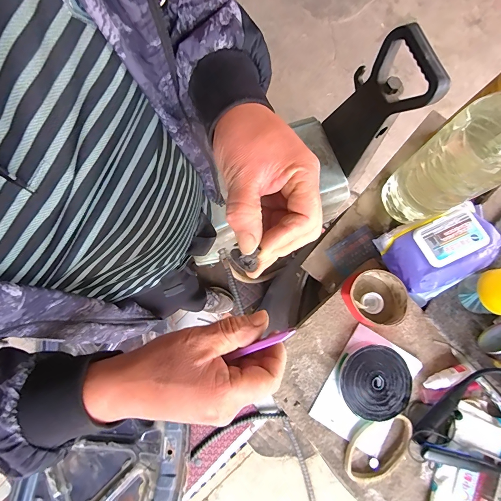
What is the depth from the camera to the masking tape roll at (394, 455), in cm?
41.8
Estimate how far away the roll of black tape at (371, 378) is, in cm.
42.6
